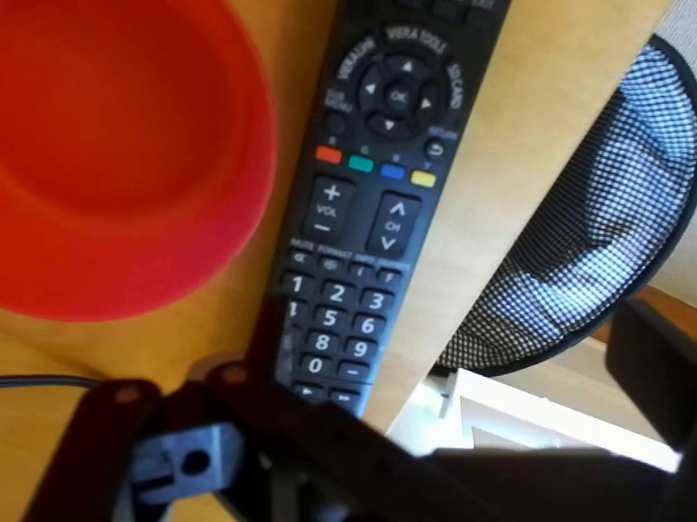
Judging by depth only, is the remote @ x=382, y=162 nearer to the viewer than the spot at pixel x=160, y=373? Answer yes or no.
yes
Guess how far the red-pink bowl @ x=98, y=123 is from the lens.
It's roughly 19.9 cm from the lens.
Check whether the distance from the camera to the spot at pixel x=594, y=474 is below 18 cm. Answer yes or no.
yes
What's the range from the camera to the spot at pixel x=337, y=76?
About 17.7 cm.
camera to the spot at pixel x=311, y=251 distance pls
Close to 20.1 cm.
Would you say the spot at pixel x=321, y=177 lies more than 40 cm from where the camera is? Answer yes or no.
no
